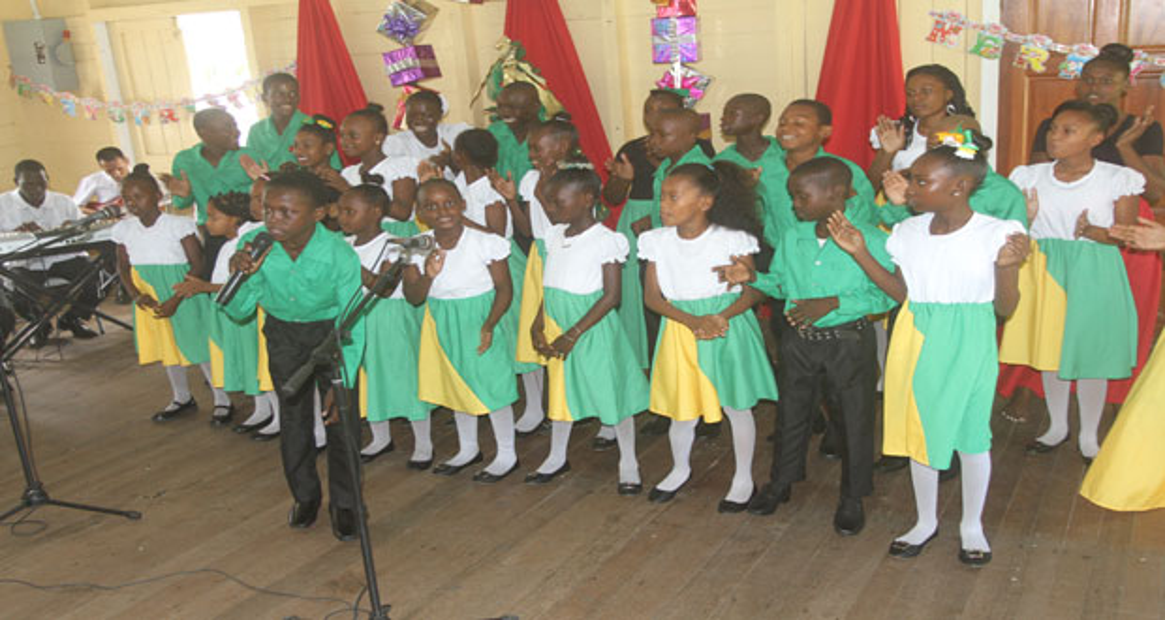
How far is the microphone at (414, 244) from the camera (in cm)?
254.3
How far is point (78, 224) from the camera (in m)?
3.662
